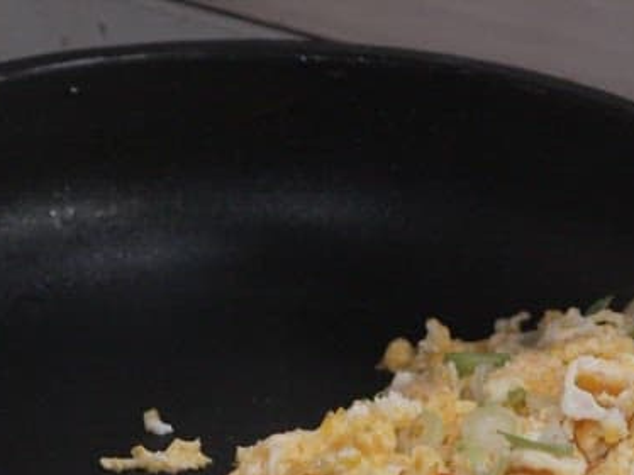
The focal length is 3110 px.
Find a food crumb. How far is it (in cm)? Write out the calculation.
Location: (161, 458)
Edges: (100, 463), (205, 455)
Size in pixels = √((205 − 100)² + (463 − 455)²) = 105 px
Actual size ≈ 2.6 cm
Depth = focal length × actual size ÷ size in pixels = 3110 × 2.6 ÷ 105 = 77.0 cm
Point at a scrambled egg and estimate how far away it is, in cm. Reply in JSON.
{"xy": [480, 438], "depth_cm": 74.2}
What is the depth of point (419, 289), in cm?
82.5
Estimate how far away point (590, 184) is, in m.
0.818
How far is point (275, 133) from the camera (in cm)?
84.8
